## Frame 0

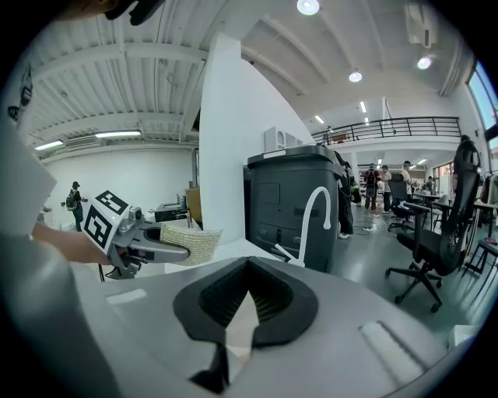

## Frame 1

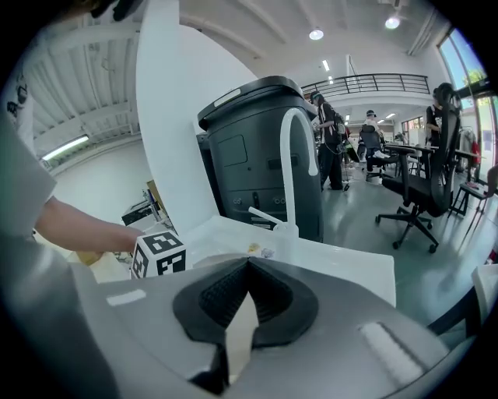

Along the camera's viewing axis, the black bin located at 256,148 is 45.4cm out.
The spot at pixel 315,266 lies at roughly 24.8cm from the camera.
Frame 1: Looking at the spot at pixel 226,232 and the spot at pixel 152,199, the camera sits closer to the spot at pixel 226,232.
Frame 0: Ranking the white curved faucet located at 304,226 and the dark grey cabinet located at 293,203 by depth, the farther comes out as the dark grey cabinet.
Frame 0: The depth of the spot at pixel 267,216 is 69.5cm.
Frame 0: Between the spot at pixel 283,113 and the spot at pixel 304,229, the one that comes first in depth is the spot at pixel 304,229.
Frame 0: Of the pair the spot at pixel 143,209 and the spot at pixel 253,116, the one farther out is the spot at pixel 143,209.
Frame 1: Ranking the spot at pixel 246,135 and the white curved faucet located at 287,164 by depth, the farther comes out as the spot at pixel 246,135.
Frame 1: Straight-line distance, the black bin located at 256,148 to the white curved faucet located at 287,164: 31.7cm.
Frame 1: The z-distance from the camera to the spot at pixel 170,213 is 58.1cm.
